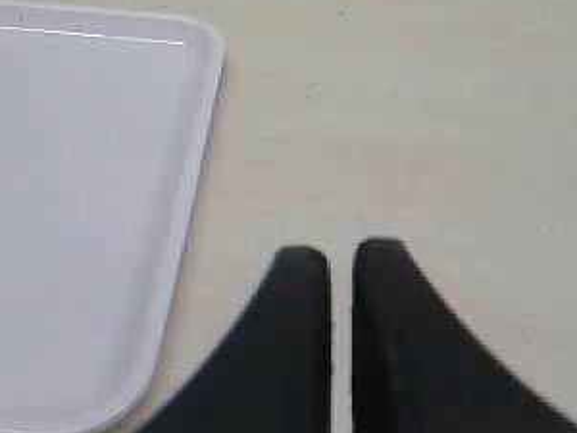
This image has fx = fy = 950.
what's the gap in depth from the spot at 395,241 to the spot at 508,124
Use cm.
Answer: About 6.8 cm further away.
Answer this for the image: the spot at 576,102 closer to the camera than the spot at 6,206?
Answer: no
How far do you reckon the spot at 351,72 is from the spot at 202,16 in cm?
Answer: That's roughly 9.8 cm.
